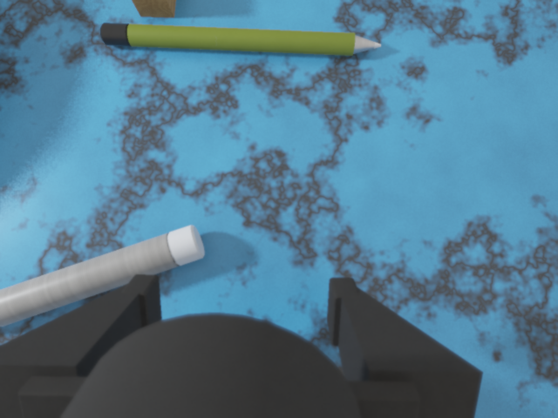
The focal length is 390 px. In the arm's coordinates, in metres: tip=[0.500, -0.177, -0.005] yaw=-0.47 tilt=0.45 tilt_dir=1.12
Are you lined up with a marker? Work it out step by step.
Marker: pixel (99, 274)
Where the gripper would land: (252, 293)
Error right in the picture ≈ -0.067 m
Error up in the picture ≈ 0.009 m
Picture right, in the arm's axes = (cos(yaw), sin(yaw)) = (cos(-0.47), sin(-0.47)) = (0.892, -0.453)
Picture up, in the arm's axes = (-sin(yaw), cos(yaw)) = (0.453, 0.892)
Move = error right × picture right + error up × picture up = -0.067 × (0.892, -0.453) + 0.009 × (0.453, 0.892) = (-0.056, 0.038) m
New position = tip + move = (0.500, -0.177) + (-0.056, 0.038) = (0.444, -0.139) m
Length of the move = √((-0.056)² + 0.038²) = 0.068 m
Lined up (within 0.02 m)? 0.068 ≥ 0.02, so no
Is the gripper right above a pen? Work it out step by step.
Pen: pixel (234, 39)
Where the gripper would land: (252, 293)
Error right in the picture ≈ -0.012 m
Error up in the picture ≈ 0.126 m
Picture right, in the arm's axes = (cos(yaw), sin(yaw)) = (cos(-0.47), sin(-0.47)) = (0.892, -0.453)
Picture up, in the arm's axes = (-sin(yaw), cos(yaw)) = (0.453, 0.892)
Move = error right × picture right + error up × picture up = -0.012 × (0.892, -0.453) + 0.126 × (0.453, 0.892) = (0.046, 0.118) m
New position = tip + move = (0.500, -0.177) + (0.046, 0.118) = (0.546, -0.059) m
Length of the move = √(0.046² + 0.118²) = 0.127 m
Lined up (within 0.02 m)? 0.127 ≥ 0.02, so no
